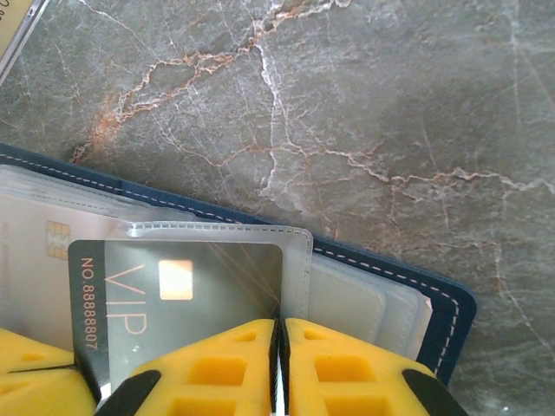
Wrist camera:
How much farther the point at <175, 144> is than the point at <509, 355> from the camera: 2.5 cm.
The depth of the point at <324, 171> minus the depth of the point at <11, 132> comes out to -4.5 cm.
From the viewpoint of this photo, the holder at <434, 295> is 7.9 cm away.
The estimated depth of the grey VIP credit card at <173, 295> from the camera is 8.9 cm.
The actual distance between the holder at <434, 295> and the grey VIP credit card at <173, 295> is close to 6.5 cm.
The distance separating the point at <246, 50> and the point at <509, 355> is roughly 9.8 cm.
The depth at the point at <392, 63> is 7.6 cm.
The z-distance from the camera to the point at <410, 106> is 7.6 cm.
